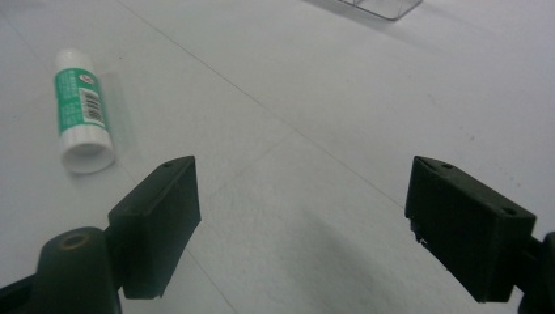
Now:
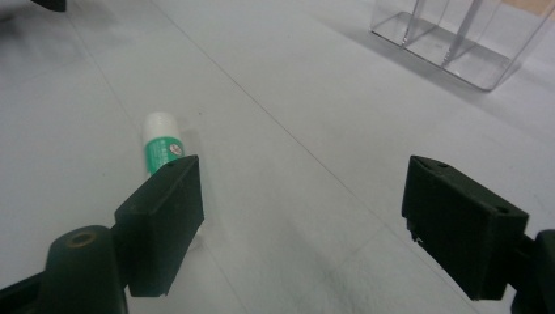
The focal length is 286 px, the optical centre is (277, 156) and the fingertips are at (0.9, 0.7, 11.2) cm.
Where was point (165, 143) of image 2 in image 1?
[74, 73]
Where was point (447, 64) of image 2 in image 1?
[359, 2]
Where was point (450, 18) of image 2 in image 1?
out of view
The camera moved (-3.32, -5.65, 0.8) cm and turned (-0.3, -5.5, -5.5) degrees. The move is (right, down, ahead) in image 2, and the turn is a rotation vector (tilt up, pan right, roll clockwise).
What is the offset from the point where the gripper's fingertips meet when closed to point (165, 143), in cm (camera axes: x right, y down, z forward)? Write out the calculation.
Same point in image 1: (74, 73)
Lens distortion: small
Without the rotation = (74, 73) rotated by (0.3, 5.5, 5.5) degrees = (121, 60)
Parallax in y = 60 − 143 = -83 px
Pixels from centre = 60 − 156 = -96 px
Depth = (focal length × move down − pixels from centre × move ahead) ÷ parallax = (286 × (-5.65) − (-96) × 0.8) ÷ (-83) = (-1615.9 − (-76.8)) ÷ (-83) = -1539.1 ÷ (-83) = 18.5 cm
Right of the camera = (x − centre x) × depth ÷ focal length = (165 − 277) × 18.5 ÷ 286 = -7.2 cm
Down from the camera = (y − centre y) × depth ÷ focal length = (143 − 156) × 18.5 ÷ 286 = -0.8 cm
Offset = (right, down, depth) − fingertips = (-7.2, -0.8, 18.5) − (0.9, 0.7, 11.2) = (-8.1, -1.5, 7.3) cm
Between the fingers? no
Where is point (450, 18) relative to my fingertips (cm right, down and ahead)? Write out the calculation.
Same point in image 1: out of view, so can't triangulate
Depth ≈ 21.7 cm
Right of the camera ≈ 13.4 cm
Down from the camera ≈ -10.6 cm
Offset = (right, down, depth) − fingertips = (13.4, -10.6, 21.7) − (0.9, 0.7, 11.2) = (12.5, -11.3, 10.5) cm
Between the fingers? no
